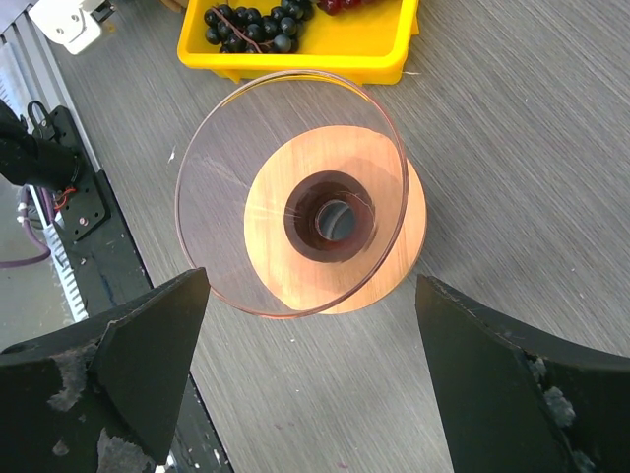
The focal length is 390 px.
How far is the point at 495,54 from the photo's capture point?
0.357m

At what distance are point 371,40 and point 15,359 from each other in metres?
0.417

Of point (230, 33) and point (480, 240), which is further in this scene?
point (230, 33)

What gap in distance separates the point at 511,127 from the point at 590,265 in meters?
0.135

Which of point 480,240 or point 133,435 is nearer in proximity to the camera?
point 133,435

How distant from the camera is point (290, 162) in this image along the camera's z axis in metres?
0.255

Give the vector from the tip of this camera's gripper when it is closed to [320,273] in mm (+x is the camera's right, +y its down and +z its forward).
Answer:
(5, 5, 90)

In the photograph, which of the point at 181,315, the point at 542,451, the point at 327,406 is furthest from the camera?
the point at 327,406

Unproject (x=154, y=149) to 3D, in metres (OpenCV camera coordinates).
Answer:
(-0.207, -0.110, 0.488)

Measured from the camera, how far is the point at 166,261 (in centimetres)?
46.0

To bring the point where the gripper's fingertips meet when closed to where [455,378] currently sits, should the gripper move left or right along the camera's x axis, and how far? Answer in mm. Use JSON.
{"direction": "right", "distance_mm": 42}

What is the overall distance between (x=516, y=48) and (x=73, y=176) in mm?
540

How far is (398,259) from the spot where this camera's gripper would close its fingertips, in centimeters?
9.0

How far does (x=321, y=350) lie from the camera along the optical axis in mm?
382

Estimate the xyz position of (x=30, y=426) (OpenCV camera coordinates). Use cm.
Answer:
(-4.6, 3.0, 6.1)

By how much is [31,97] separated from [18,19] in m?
0.150

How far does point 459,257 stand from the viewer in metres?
0.347

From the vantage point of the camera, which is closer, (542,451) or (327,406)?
(542,451)

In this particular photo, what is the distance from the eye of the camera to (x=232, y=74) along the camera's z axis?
0.426 m

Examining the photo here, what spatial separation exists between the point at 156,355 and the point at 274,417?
0.324 m

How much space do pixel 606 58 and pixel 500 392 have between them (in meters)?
0.369

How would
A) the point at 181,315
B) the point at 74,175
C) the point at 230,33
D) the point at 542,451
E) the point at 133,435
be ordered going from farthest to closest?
the point at 74,175, the point at 230,33, the point at 181,315, the point at 133,435, the point at 542,451

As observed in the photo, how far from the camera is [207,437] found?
0.412 meters

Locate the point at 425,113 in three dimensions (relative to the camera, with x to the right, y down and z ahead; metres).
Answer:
(0.106, -0.119, 0.373)

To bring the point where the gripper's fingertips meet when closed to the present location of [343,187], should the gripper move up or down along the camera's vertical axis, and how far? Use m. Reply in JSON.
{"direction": "up", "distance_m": 0.048}

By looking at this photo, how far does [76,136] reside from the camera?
0.533m

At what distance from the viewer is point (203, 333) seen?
0.431 metres
